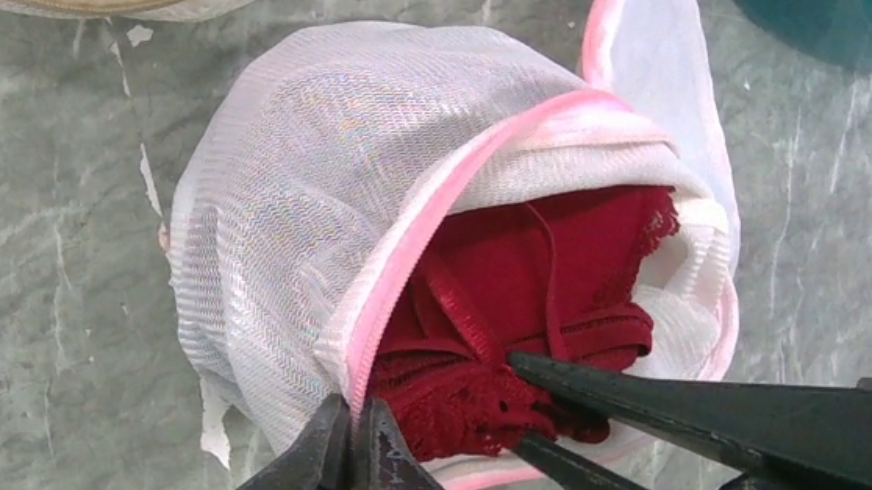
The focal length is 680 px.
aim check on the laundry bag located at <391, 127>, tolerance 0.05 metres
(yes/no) Yes.
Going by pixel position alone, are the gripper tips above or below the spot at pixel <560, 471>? Above.
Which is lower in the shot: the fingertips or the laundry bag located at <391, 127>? The fingertips.
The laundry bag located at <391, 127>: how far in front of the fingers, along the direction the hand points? ~0.066 metres.
